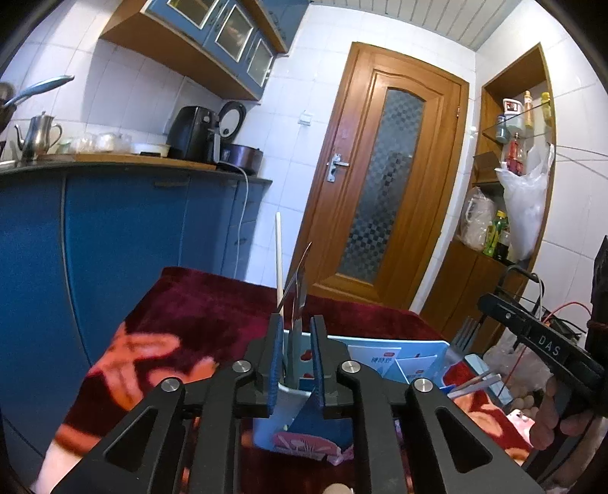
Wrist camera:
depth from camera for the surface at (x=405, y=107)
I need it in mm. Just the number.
1136
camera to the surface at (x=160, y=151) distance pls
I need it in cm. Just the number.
76.9
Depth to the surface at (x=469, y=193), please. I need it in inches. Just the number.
41.6
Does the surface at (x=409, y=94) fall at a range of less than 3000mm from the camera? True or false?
True
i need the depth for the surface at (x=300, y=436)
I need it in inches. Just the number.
5.2
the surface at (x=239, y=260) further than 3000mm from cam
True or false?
False
